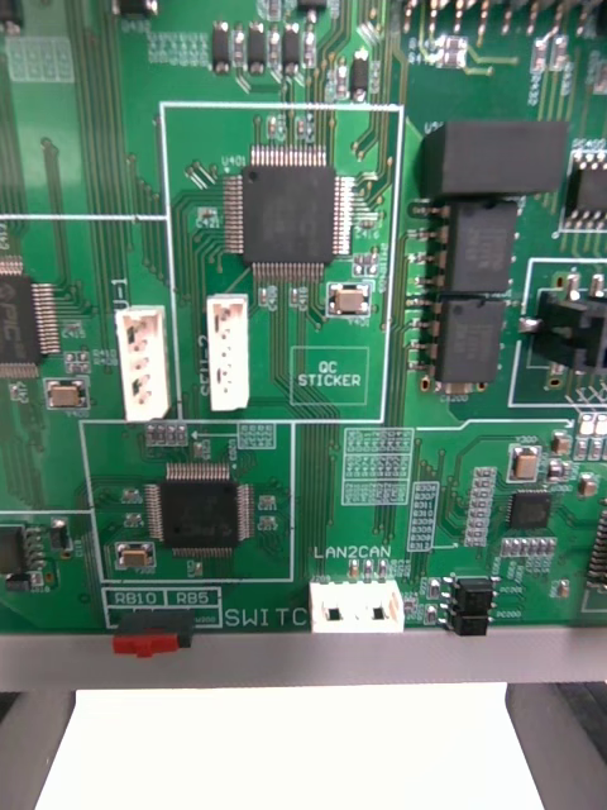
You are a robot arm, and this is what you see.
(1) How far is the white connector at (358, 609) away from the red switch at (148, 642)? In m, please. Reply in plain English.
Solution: Straight-line distance, the white connector at (358, 609) to the red switch at (148, 642): 0.028 m.
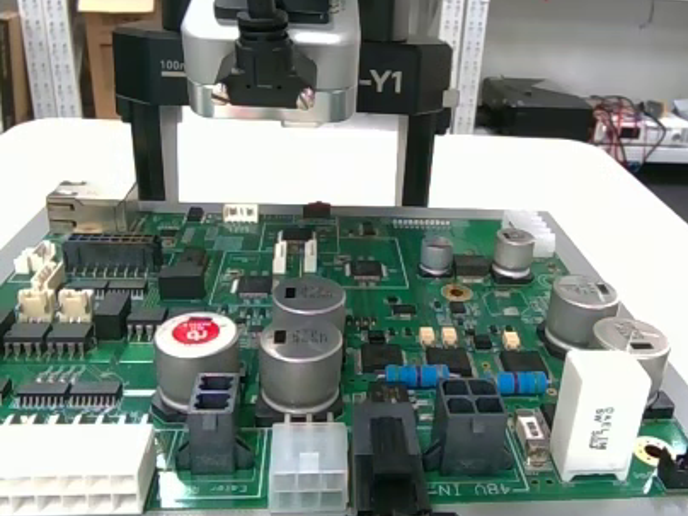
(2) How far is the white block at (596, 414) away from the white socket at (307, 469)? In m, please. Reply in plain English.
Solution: Straight-line distance, the white block at (596, 414) to the white socket at (307, 469): 0.056 m.
